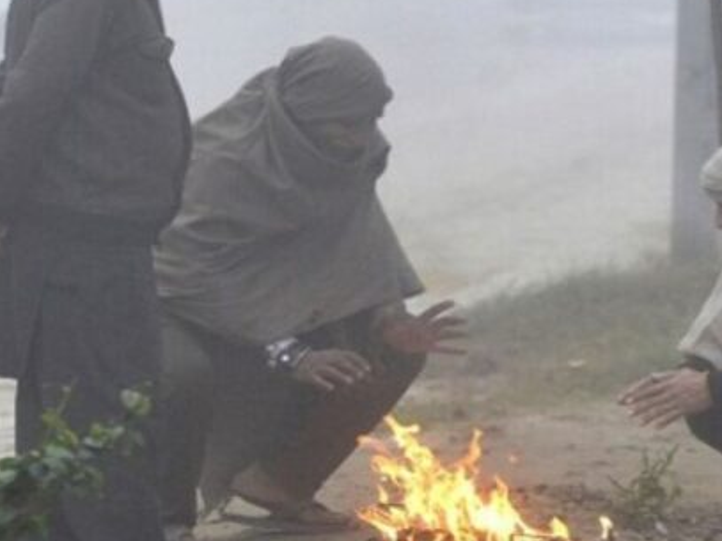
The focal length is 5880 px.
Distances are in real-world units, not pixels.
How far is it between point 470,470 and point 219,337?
0.84m

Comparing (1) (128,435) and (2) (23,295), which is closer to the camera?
(1) (128,435)

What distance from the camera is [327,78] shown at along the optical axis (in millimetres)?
13474

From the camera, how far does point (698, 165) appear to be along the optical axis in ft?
76.7

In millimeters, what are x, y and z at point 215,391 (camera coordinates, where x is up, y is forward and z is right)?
(-279, 13585, -336)

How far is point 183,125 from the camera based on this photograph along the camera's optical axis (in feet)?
38.6

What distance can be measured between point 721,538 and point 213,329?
1324 millimetres

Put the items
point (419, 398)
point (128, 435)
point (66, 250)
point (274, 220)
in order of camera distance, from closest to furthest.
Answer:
point (128, 435), point (66, 250), point (274, 220), point (419, 398)

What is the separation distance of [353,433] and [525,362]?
6.21 meters

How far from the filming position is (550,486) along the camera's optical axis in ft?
50.2

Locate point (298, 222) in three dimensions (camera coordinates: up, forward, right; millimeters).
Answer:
(112, 13710, -145)

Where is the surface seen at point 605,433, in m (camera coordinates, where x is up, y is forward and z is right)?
(-0.48, 17.23, 0.72)

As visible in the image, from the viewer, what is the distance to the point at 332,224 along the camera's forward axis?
13867mm

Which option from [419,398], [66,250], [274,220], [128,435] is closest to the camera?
[128,435]

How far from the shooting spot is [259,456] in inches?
549

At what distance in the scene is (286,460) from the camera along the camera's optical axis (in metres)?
14.0

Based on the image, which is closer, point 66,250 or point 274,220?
point 66,250

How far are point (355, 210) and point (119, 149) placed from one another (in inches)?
100

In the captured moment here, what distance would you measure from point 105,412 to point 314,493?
2860 mm

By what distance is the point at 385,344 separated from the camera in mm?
13965

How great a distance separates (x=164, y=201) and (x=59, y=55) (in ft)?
1.95

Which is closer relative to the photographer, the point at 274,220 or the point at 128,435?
the point at 128,435

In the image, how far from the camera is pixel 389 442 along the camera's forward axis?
656 inches
